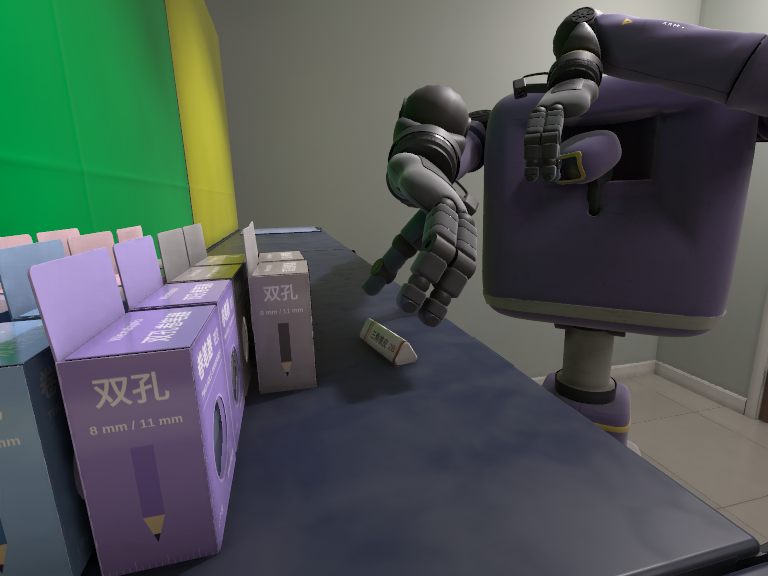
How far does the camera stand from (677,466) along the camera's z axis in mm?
1886

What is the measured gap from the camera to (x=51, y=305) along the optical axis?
11.6 centimetres

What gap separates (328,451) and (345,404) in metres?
0.045

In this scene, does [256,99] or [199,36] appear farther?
[256,99]

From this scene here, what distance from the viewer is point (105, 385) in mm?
119

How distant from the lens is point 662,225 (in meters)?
0.658

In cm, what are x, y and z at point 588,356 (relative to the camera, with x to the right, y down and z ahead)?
(44.5, 14.9, 87.0)

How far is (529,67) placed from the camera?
2185 millimetres

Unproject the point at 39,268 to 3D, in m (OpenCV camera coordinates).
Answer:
(-0.097, -0.005, 0.113)

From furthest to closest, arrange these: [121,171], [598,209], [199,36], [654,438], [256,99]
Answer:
1. [654,438]
2. [256,99]
3. [199,36]
4. [598,209]
5. [121,171]

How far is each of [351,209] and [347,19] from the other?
2.937 ft

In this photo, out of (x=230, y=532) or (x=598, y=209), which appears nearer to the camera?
(x=230, y=532)

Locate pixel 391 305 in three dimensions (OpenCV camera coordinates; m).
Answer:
(0.009, 0.020, 0.455)

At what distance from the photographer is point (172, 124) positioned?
781 millimetres

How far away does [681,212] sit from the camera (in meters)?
0.639

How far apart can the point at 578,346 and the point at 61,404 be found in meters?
0.923

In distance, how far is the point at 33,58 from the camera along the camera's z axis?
1.120 ft

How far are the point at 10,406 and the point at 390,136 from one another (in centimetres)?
213.7

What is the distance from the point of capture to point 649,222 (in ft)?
2.193

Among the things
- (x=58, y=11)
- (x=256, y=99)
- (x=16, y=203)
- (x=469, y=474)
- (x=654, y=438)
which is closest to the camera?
(x=469, y=474)

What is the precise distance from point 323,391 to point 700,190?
0.672 m

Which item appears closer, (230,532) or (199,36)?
(230,532)

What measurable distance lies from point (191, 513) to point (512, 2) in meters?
2.614
